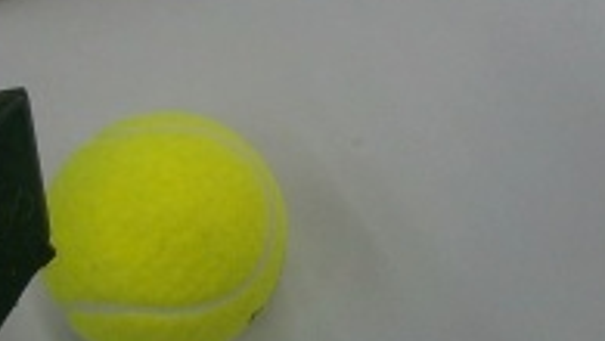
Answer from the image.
Input: What's the depth to the ball located at (x=169, y=234), in cm?
Output: 15.8
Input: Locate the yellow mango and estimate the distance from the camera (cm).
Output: Not visible.
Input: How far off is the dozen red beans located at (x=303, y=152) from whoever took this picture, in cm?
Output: Not found.
